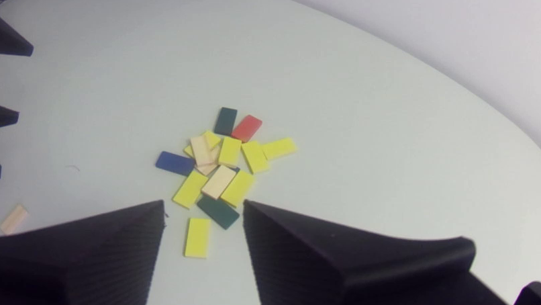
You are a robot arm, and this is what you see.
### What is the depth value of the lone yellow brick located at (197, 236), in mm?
Roughly 291mm.

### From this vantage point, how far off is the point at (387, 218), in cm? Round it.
Roughly 34cm.

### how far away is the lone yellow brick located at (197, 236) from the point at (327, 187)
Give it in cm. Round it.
Roughly 16cm.

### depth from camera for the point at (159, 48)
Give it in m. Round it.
Roughly 0.47m.

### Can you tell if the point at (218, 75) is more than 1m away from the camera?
No.

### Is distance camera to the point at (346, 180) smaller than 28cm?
No.

